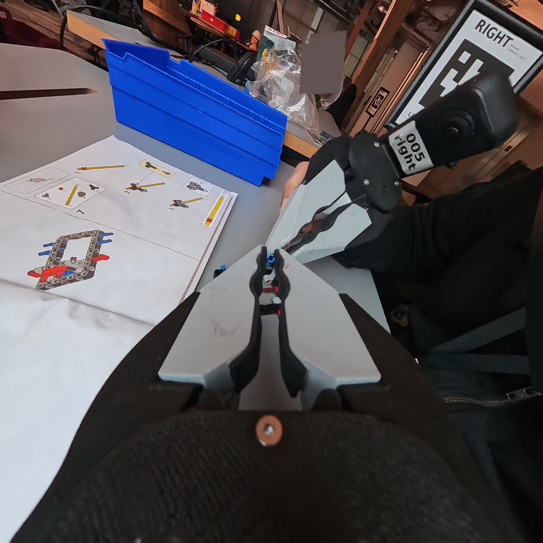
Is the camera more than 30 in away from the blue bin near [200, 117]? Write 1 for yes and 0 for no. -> 0
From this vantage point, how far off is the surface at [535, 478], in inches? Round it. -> 7 in.
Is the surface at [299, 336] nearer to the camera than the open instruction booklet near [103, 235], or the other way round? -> The surface at [299, 336].
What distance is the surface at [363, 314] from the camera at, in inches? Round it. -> 3 in.
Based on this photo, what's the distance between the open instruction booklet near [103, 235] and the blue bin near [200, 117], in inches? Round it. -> 10 in.
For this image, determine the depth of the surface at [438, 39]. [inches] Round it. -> 179 in.
